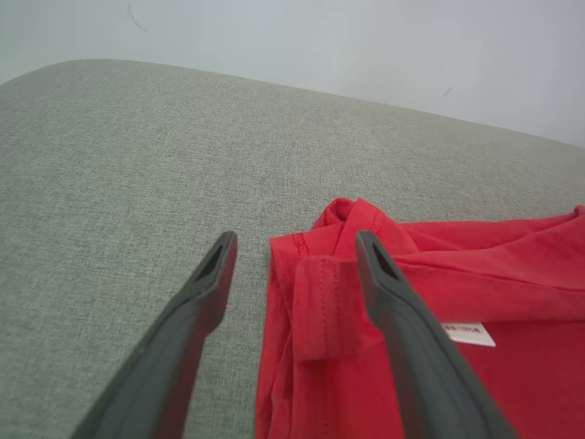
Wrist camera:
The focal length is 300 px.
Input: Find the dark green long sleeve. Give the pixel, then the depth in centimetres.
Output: No dark green long sleeve in view, so I can't say.
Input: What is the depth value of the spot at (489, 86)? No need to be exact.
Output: Roughly 53 cm from the viewpoint.
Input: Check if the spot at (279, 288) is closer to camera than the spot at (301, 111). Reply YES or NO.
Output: YES
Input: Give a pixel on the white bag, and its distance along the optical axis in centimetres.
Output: This image doesn't seem to have a white bag in it.
